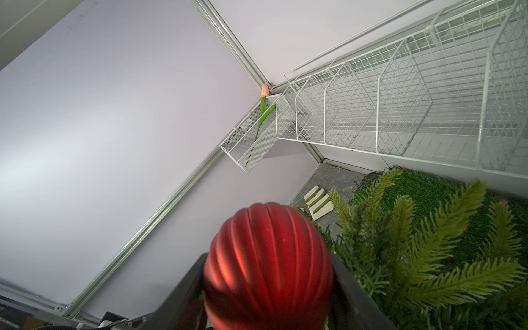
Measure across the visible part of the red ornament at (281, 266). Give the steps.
Real size ≈ 4.9 cm
Endpoints: (204, 266), (331, 266)
Apparent size = 331 - 204 = 127 px
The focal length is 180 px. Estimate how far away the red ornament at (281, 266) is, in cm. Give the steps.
Depth = focal length * real size / apparent size = 180 * 4.9 / 127 = 6.9 cm
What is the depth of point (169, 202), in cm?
67.2
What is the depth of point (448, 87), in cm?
29.6
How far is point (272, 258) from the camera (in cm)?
6.6
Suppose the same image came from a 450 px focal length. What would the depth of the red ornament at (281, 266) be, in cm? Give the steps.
Depth = focal length * real size / apparent size = 450 * 4.9 / 127 = 17.4 cm
